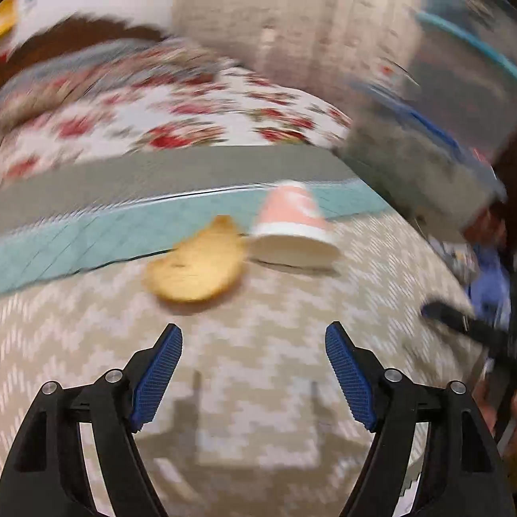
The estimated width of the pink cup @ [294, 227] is 2.8in.
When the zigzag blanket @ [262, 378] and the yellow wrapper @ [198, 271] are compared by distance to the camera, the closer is the zigzag blanket.
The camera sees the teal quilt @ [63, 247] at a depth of 7.3in.
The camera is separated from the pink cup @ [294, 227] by 8.0in.
